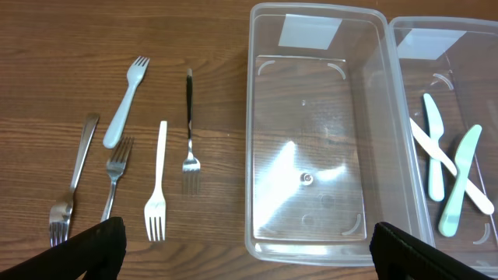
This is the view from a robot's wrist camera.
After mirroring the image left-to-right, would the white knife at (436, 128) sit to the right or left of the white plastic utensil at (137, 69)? left
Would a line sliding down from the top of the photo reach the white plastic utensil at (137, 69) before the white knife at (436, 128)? yes
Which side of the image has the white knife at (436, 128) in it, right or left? right
